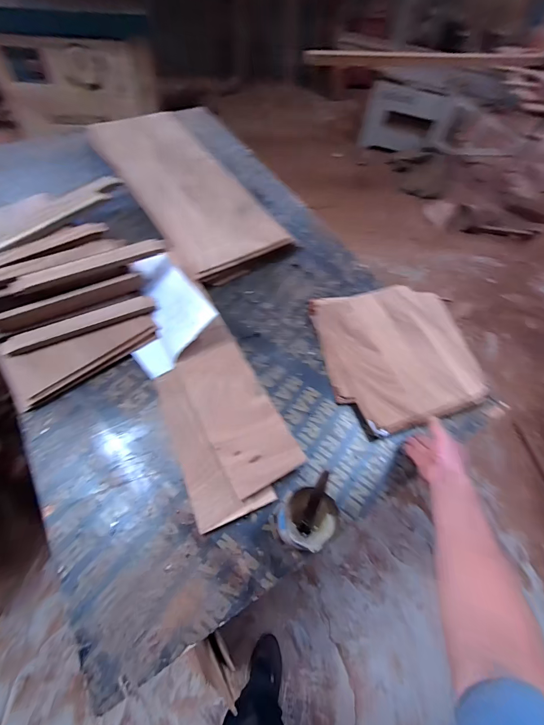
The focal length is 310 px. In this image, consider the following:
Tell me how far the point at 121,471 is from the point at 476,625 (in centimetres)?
55.3

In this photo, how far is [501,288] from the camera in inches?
78.99

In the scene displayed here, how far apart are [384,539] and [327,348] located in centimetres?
93.0

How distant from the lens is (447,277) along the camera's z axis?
7.145 ft

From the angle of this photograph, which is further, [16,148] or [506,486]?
[506,486]

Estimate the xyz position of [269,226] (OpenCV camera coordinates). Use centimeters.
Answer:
(-0.8, -39.3, 90.5)

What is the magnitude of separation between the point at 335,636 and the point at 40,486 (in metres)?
1.08

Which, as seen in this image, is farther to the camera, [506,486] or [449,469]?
[506,486]

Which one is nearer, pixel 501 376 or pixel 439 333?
pixel 439 333

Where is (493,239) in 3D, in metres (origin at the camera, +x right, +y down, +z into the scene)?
(1.540, -0.858, 2.190)

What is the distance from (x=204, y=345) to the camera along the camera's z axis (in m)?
0.70

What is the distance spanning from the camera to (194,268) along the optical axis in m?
0.83

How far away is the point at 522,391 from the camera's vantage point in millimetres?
1680

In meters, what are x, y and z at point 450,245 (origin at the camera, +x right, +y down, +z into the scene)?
(1.249, -0.824, 2.200)

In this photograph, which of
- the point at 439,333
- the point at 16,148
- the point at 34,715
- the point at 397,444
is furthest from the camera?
the point at 16,148

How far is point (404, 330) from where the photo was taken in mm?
738

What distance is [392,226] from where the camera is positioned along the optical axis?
2223 millimetres

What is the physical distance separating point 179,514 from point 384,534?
100.1 cm

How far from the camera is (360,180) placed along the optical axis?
6.927ft

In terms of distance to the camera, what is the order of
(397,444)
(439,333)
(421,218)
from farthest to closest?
(421,218) → (439,333) → (397,444)

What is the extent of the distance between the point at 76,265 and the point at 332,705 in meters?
1.44

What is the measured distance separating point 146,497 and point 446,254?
2410 millimetres

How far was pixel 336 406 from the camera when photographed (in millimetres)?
675
